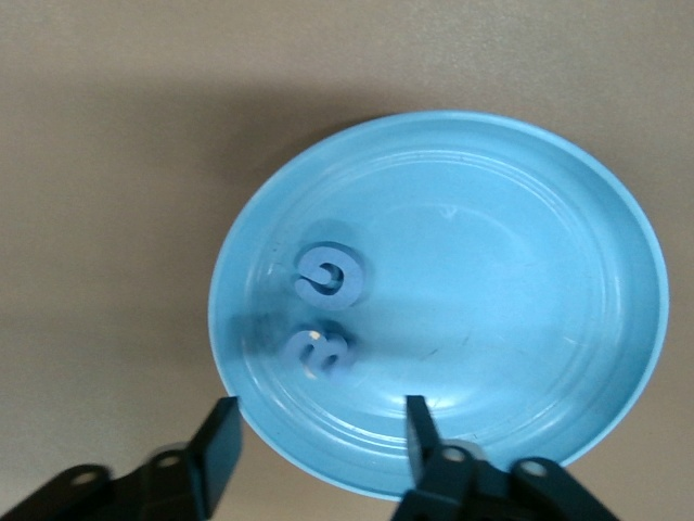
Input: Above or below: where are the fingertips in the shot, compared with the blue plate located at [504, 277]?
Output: below
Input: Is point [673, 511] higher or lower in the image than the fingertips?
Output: lower
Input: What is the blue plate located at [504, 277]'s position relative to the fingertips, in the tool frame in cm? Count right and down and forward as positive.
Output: (+8.2, -4.9, +3.3)
